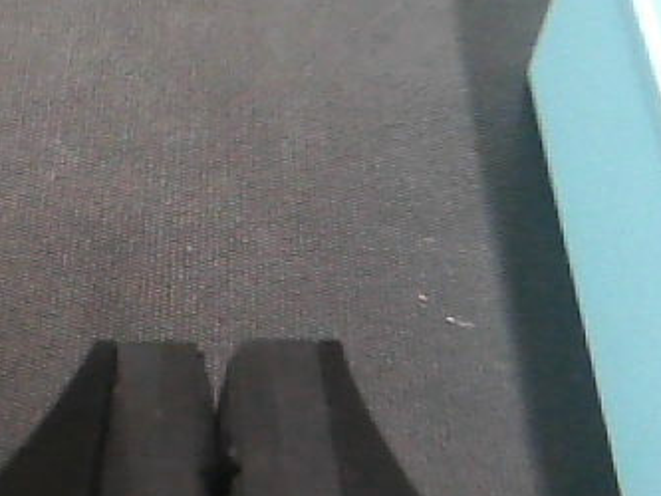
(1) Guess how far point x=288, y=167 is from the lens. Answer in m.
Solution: about 0.36 m
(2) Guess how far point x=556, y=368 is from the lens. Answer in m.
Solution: about 0.34 m
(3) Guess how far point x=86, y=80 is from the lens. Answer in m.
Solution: about 0.36 m
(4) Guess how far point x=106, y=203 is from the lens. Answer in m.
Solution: about 0.34 m
